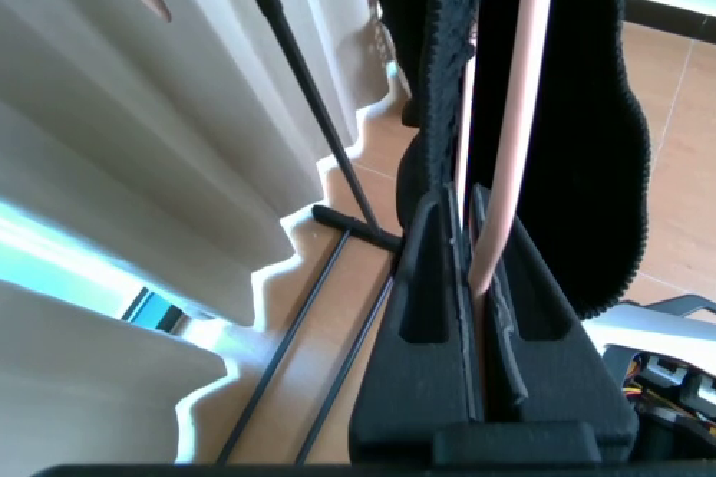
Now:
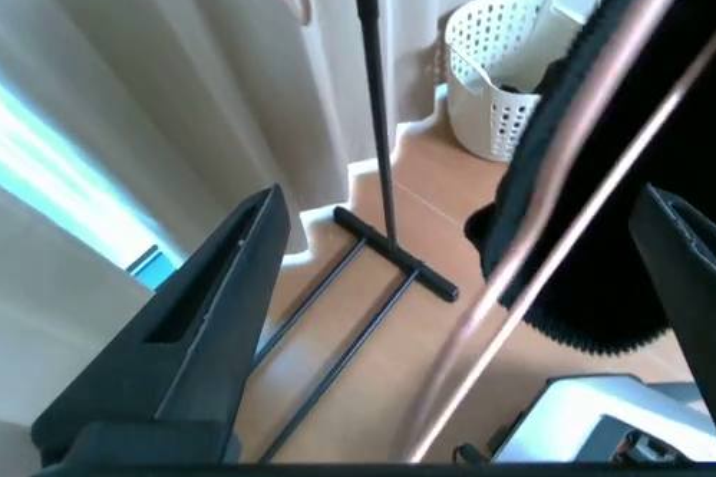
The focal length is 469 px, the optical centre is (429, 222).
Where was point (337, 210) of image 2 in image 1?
[316, 209]
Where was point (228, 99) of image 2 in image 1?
[170, 126]
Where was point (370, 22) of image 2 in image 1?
[276, 14]
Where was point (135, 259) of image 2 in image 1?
[129, 305]
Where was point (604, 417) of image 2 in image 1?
[609, 346]
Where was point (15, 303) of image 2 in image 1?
[13, 372]
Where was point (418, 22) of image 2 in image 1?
[347, 3]
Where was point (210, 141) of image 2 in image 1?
[163, 171]
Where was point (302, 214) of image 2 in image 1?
[281, 221]
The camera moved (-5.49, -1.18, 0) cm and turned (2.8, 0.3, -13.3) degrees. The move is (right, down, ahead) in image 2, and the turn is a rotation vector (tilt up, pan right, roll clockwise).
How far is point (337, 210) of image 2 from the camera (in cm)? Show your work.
Same point in image 1: (316, 209)
Lens distortion: small
Without the rotation = (316, 209) rotated by (-2.8, -0.3, 13.3) degrees = (317, 206)
Parallax in x = 317 − 337 = -20 px
Pixels from centre = 317 − 429 = -112 px
Depth = (focal length × move right − pixels from centre × move ahead) / parallax = (469 × (-5.49) − (-112) × 0) / (-20) = (-2574.81 − 0) / (-20) = -2574.81 / (-20) = 128.7 cm
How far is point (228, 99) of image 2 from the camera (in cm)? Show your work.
Same point in image 1: (170, 126)
Lens distortion: small
Without the rotation = (170, 126) rotated by (-2.8, -0.3, 13.3) degrees = (196, 93)
Parallax in x = 196 − 228 = -32 px
Pixels from centre = 196 − 429 = -233 px
Depth = (focal length × move right − pixels from centre × move ahead) / parallax = (469 × (-5.49) − (-233) × 0) / (-32) = (-2574.81 − 0) / (-32) = -2574.81 / (-32) = 80.5 cm
